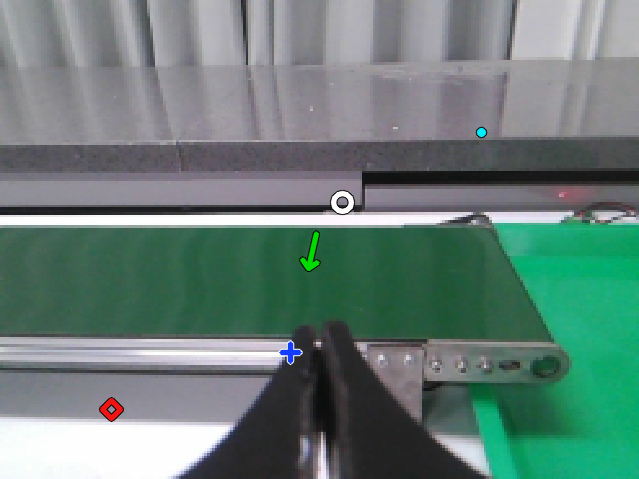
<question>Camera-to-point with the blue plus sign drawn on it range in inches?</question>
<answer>3.8 inches.</answer>
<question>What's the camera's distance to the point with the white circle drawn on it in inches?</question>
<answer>24.4 inches.</answer>
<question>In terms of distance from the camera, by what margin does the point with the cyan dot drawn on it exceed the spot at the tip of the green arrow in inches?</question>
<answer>8.4 inches.</answer>
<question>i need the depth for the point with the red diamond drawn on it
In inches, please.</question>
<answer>13.5 inches.</answer>
